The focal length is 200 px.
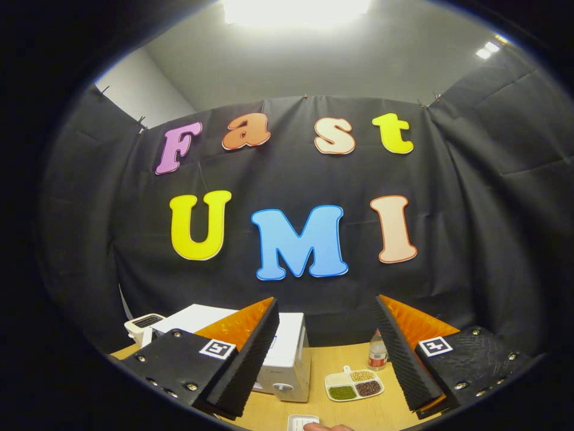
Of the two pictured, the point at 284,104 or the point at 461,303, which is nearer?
the point at 461,303

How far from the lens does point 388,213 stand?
2.292 feet

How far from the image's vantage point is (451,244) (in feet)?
1.92

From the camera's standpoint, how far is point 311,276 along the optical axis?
2.263 ft

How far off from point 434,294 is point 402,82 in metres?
2.31

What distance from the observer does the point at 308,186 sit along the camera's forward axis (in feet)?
2.47

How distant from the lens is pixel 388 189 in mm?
723

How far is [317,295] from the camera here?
0.67 metres

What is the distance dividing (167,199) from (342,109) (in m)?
0.99

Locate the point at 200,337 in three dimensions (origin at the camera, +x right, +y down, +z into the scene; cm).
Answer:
(-5.2, 7.3, 7.6)

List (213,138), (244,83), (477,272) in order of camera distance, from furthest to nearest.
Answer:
(244,83) → (213,138) → (477,272)

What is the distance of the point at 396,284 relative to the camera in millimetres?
633

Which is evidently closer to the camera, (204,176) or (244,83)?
(204,176)

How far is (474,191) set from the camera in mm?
508

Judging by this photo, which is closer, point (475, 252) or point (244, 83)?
point (475, 252)

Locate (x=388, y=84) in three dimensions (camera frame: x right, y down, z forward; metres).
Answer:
(1.011, -1.690, 1.427)

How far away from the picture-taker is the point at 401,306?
10.9cm

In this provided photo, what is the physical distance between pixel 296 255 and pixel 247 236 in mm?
205

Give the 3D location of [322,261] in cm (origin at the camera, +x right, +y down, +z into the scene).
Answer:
(12.9, 19.7, 69.6)

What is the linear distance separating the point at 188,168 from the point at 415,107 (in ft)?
4.24

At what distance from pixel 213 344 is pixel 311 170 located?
758 millimetres

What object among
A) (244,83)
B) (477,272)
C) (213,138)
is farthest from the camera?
(244,83)

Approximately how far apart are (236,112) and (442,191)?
1106 mm
